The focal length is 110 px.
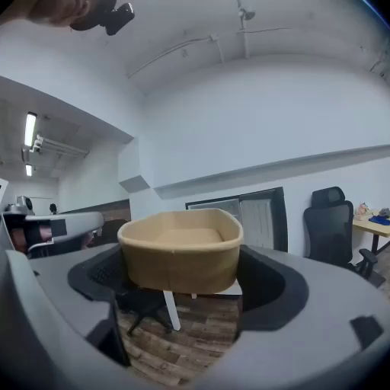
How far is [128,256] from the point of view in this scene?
2.60 inches

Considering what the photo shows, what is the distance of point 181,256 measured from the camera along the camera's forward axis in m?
0.061

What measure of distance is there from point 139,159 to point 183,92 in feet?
3.580

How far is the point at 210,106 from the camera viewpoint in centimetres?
111.4

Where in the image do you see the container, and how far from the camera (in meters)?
(181,251), 0.061 meters

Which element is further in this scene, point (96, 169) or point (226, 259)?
point (96, 169)

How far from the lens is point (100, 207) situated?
190.4 cm

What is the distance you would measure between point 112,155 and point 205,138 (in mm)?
1664

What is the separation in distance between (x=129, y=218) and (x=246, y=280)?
1952mm

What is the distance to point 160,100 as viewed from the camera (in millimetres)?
1337

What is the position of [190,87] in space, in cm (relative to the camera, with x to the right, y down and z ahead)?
(-3.2, -142.5, 119.5)

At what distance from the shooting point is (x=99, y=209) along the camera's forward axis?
192.6cm

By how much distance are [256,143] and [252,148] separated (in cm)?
7.2

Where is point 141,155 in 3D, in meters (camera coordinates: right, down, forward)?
(-0.607, -0.466, 1.202)

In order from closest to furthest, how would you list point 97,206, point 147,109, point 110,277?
point 110,277
point 147,109
point 97,206

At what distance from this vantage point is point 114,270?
5.7 centimetres

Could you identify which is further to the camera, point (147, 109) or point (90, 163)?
point (90, 163)

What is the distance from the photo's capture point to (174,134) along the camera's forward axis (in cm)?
124.1
